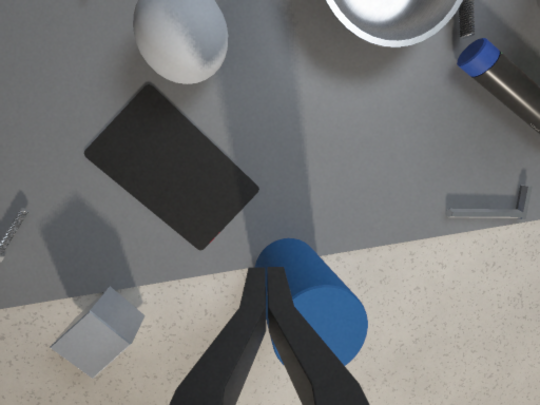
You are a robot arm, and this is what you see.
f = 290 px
Give me the range from the camera to the cube at (99, 333). [millimeters] Tell me briefly.

Roughly 147 millimetres from the viewpoint.

Tell me the distance between the cylinder at (319, 296) and the cube at (99, 333). [millimeters] Tell me briefly.

116 millimetres or so.

Looking at this photo, what's the depth of the point at (251, 44)? [millimeters] Tell me briefly.

162 millimetres from the camera.

Which of these is closer to the viewer: the cylinder at (319, 296) or the marker at (502, 80)? Tell me briefly.

The cylinder is the nearer one.

Which is nearer to us in this shot, the hex key at (497, 212) or the bolt at (12, 231)? Tell me briefly.

The bolt, it seems.

Between the ball at (181, 38) and the marker at (502, 80), how far is it? [millimeters] Tell me briefly.

About 185 millimetres.

How do the ball at (181, 38) and the card at (172, 168) compare, which is closer to the camera? Tell me briefly.

Closer: the ball

